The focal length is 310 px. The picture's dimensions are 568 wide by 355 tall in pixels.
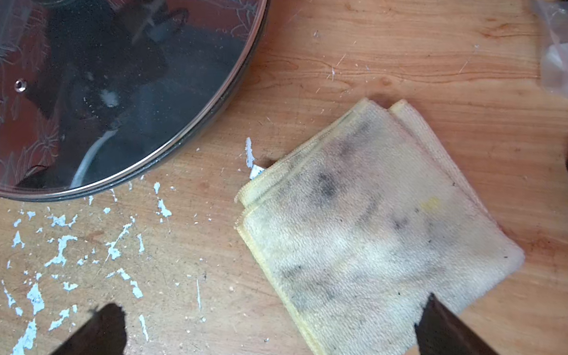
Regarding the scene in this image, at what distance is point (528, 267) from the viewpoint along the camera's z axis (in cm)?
24.0

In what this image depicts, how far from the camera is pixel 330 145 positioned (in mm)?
258

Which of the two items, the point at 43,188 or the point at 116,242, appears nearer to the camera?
the point at 43,188

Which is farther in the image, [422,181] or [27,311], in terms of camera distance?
[27,311]

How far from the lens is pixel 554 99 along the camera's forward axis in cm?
25.6

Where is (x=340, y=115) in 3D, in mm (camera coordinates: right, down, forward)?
(50, -53, 279)

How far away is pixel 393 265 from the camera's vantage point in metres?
0.244

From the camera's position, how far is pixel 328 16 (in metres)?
0.298

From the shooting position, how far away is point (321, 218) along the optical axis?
0.831 feet

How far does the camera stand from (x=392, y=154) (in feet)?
0.826

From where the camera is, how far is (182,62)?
0.734ft

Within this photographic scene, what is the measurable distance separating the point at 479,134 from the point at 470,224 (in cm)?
7.4

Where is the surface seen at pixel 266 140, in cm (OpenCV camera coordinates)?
(-1.6, -3.2, 28.4)

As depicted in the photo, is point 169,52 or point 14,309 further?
point 14,309

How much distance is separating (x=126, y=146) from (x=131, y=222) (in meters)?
0.098

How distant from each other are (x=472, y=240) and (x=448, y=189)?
0.117 feet

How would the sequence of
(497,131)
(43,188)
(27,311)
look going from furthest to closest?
(27,311) → (497,131) → (43,188)

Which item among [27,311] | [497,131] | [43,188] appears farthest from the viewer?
[27,311]

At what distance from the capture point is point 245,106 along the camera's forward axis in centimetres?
29.2

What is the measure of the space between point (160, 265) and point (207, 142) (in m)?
0.108

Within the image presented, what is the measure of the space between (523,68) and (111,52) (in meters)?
0.335

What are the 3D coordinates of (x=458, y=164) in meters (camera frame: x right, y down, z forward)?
(0.140, -0.011, 0.259)

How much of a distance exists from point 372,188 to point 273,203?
3.12 inches
